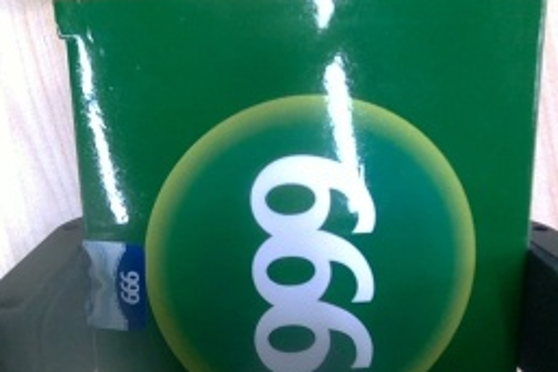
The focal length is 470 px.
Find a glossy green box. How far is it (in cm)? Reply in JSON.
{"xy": [307, 120], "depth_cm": 7.4}
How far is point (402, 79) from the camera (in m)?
0.073
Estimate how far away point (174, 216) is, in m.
0.078
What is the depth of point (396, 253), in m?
0.077
